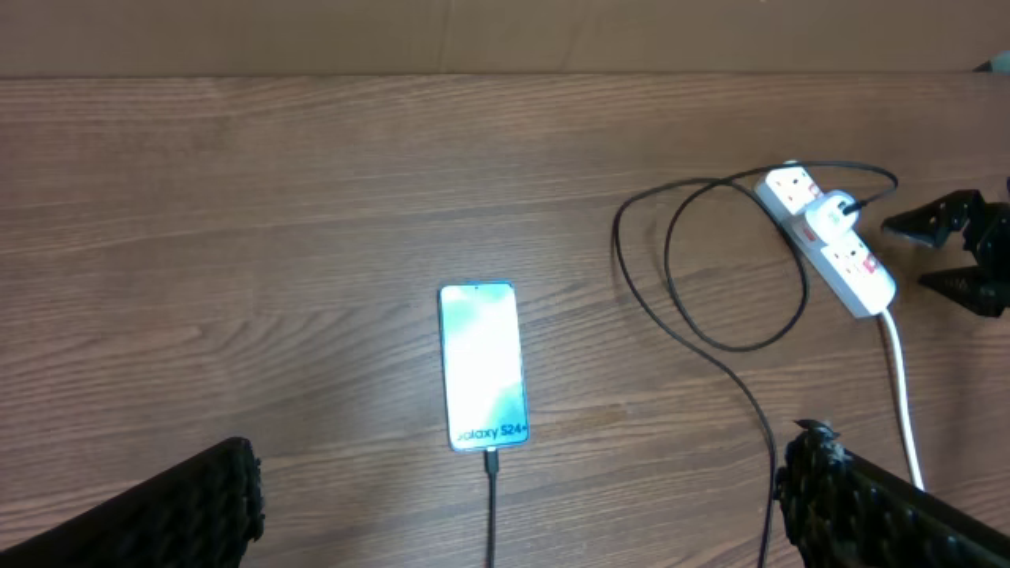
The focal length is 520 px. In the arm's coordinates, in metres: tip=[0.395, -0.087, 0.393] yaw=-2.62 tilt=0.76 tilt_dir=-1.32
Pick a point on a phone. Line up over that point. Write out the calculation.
Phone: at (478, 313)
Going straight down, the gripper lands at: (397, 435)
Error right in the image: about 0.070 m
Error up in the image: about 0.116 m
Image right, in the arm's axes = (cos(yaw), sin(yaw)) = (cos(-2.62), sin(-2.62)) = (-0.867, -0.498)
Image up, in the arm's axes = (-sin(yaw), cos(yaw)) = (0.498, -0.867)
Move = error right * image right + error up * image up = 0.070 * (-0.867, -0.498) + 0.116 * (0.498, -0.867) = (-0.003, -0.135) m
Goal = tip + move = (0.395, -0.087) + (-0.003, -0.135) = (0.392, -0.222) m
Distance to move = sqrt((-0.003)^2 + (-0.135)^2) = 0.135 m
Already lined up (within 0.02 m)? 0.135 >= 0.02, so no
